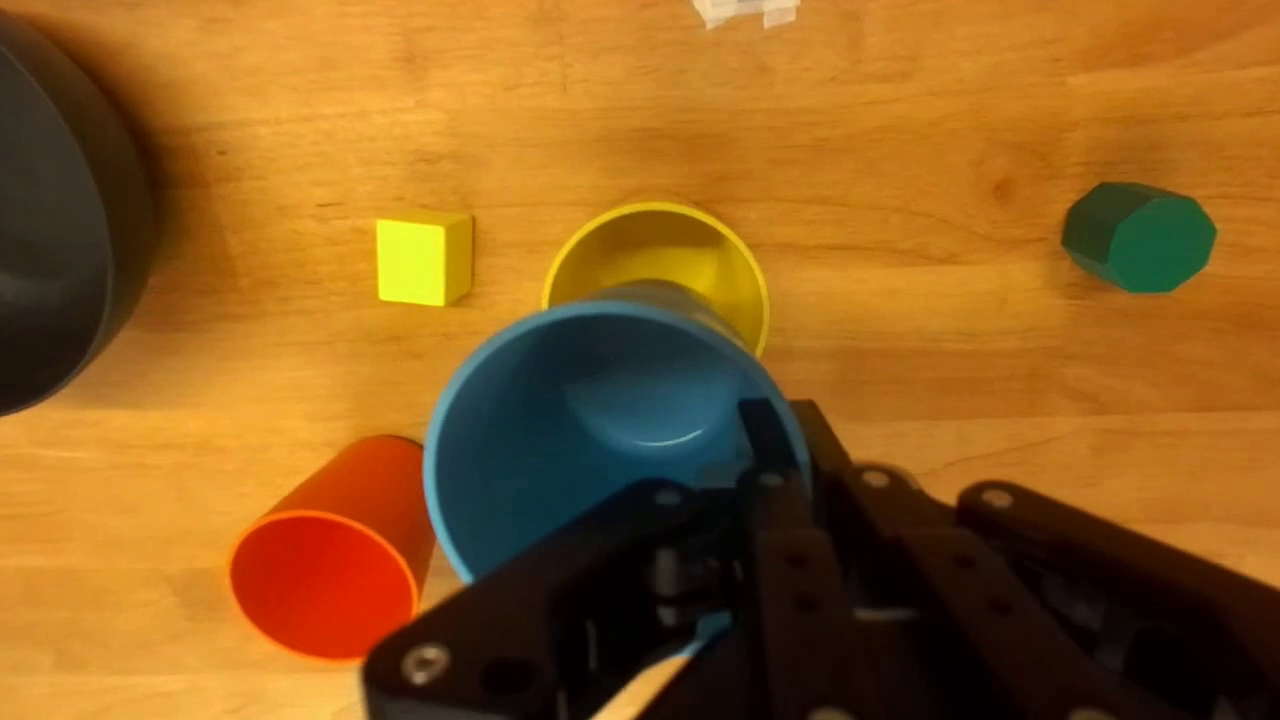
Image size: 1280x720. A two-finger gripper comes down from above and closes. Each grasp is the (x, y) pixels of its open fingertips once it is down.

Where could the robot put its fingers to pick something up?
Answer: [[370, 243], [494, 257]]

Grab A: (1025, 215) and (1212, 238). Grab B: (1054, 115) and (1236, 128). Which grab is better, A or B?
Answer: A

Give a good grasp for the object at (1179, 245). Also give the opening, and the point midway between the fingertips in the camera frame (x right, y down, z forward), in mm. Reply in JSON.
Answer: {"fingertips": [[1076, 296], [1160, 160]], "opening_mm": 61, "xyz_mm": [197, -56, 306]}

